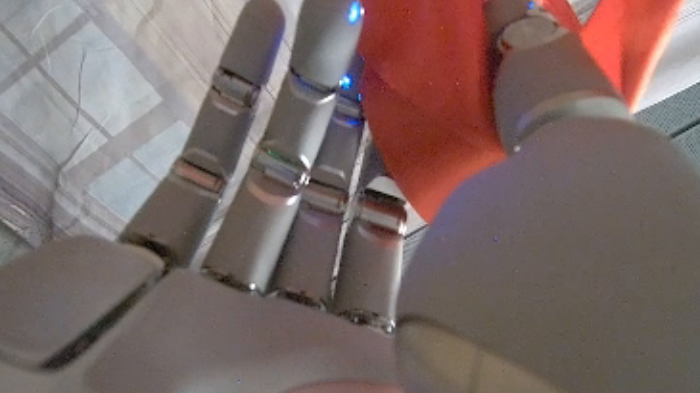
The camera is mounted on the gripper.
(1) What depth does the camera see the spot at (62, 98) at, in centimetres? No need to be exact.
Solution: 51
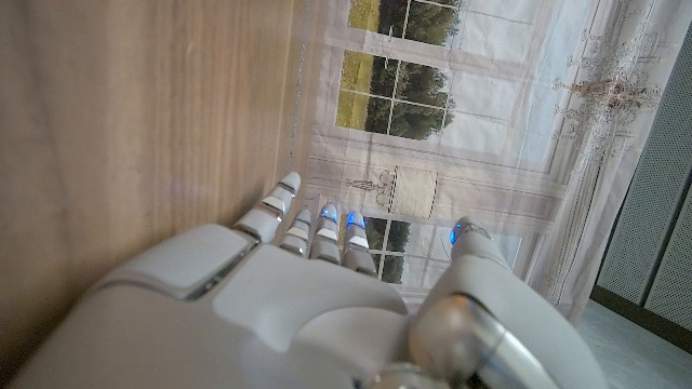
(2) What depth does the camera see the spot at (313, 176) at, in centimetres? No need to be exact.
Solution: 58
